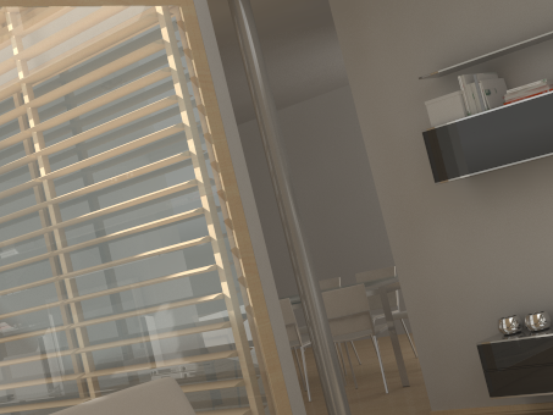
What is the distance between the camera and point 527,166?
5.94 m

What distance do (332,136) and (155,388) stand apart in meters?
7.88

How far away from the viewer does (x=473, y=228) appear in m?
6.24

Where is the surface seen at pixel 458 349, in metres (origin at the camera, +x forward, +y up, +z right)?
(6.43, -0.83, 1.07)

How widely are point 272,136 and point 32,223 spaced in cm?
163

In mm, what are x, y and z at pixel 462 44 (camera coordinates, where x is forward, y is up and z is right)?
(6104, 923, 1049)

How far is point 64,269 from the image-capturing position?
491 centimetres

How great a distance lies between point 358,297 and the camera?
7.99m

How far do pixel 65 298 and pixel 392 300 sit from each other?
500 centimetres

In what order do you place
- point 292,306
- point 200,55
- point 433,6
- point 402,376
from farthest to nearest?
point 292,306 → point 402,376 → point 433,6 → point 200,55

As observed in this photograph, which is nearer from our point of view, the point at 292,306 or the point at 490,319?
the point at 490,319

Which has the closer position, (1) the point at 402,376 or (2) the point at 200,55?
(2) the point at 200,55

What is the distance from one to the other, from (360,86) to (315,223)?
18.4ft

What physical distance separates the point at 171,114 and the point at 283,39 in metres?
2.66

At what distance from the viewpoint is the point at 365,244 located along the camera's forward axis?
11720 mm

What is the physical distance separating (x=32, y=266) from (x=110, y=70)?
1.11m

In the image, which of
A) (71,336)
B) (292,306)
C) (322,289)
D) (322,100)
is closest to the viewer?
(71,336)

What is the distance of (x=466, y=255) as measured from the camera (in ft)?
20.6

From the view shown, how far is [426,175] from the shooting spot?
21.0 ft

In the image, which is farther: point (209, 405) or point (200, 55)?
point (200, 55)

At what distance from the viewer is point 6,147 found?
15.8 feet

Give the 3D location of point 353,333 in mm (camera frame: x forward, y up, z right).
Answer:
(8277, -953, 581)

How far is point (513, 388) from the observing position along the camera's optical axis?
5859 mm
